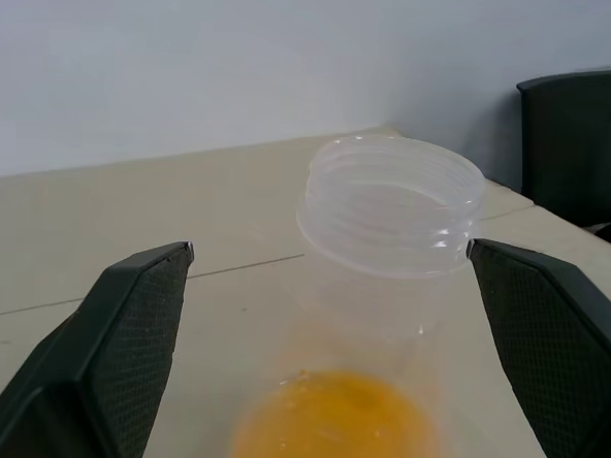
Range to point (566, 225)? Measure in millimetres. 426 millimetres
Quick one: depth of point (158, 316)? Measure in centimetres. 7.6 centimetres
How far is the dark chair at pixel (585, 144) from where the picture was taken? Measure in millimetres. 813 millimetres
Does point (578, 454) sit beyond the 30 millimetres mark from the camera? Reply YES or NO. YES
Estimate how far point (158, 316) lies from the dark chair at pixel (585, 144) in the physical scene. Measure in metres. 0.963 metres
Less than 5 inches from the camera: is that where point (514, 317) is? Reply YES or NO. YES
